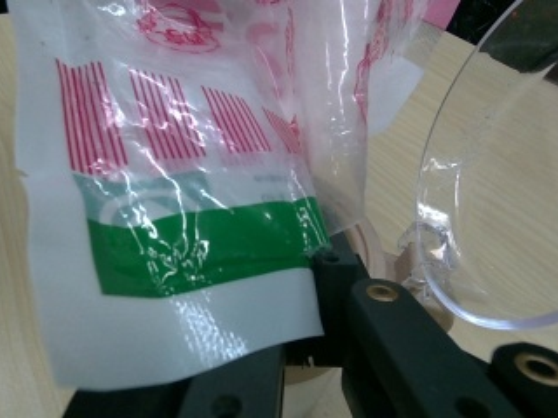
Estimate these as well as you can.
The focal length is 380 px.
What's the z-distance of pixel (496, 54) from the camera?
0.107 m.
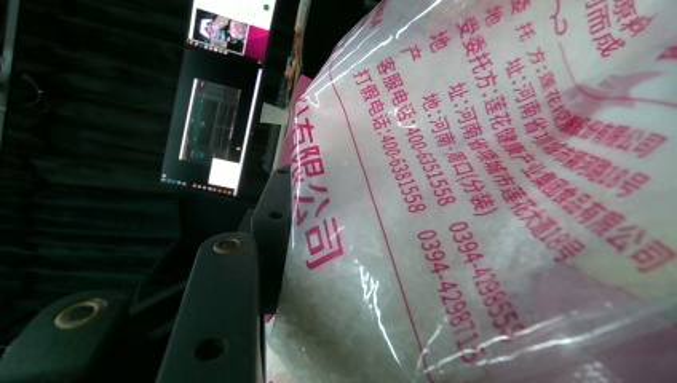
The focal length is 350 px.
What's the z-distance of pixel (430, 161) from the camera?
0.093 m.
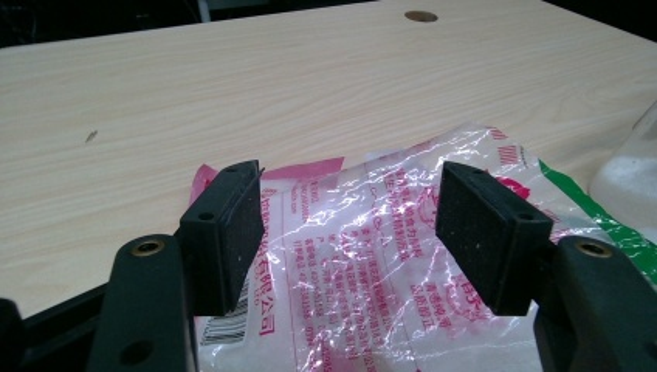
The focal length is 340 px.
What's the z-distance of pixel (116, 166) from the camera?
0.254 m.
